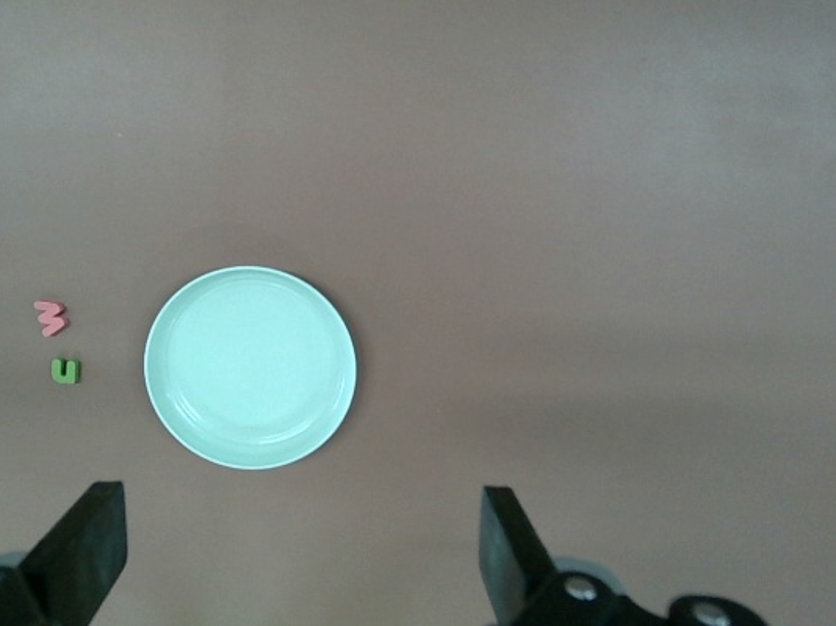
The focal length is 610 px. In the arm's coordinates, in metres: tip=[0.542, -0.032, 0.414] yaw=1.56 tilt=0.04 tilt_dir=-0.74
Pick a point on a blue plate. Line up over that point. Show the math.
Blue plate: at (248, 366)
Where the gripper would land: (343, 279)
Error right in the image ≈ -0.093 m
Error up in the image ≈ -0.085 m
Image right, in the arm's axes = (cos(yaw), sin(yaw)) = (cos(1.56), sin(1.56)) = (0.011, 1.000)
Image up, in the arm's axes = (-sin(yaw), cos(yaw)) = (-1.000, 0.011)
Move = error right · image right + error up · image up = -0.093 · (0.011, 1.000) + (-0.085) · (-1.000, 0.011) = (0.084, -0.094) m
New position = tip + move = (0.542, -0.032) + (0.084, -0.094) = (0.626, -0.126) m
Distance to move = √(0.084² + (-0.094)²) = 0.126 m
Lined up to begin with (within 0.02 m)? 0.126 ≥ 0.02, so no
